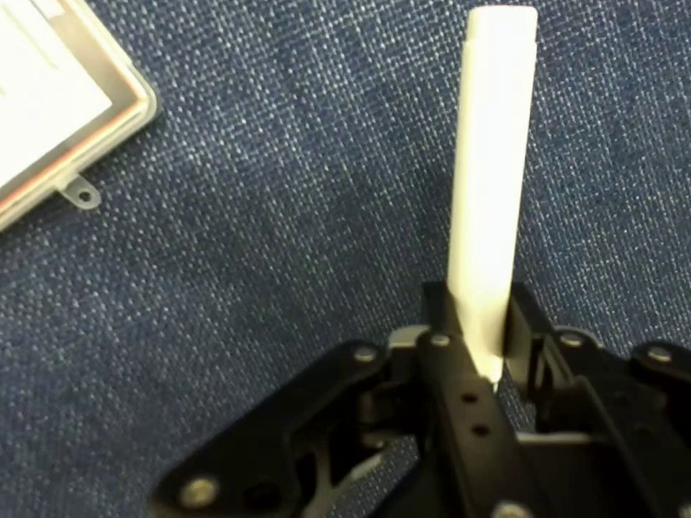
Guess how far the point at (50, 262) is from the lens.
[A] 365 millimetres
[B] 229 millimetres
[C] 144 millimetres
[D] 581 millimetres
B

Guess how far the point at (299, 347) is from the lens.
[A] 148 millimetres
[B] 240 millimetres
B

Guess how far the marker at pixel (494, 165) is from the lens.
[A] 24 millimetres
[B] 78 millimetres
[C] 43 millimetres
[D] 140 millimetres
D

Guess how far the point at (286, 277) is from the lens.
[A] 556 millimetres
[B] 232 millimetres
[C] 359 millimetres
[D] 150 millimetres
B

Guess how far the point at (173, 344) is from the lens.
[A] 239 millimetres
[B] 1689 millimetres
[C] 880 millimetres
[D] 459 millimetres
A

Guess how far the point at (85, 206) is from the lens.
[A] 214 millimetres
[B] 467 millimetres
A

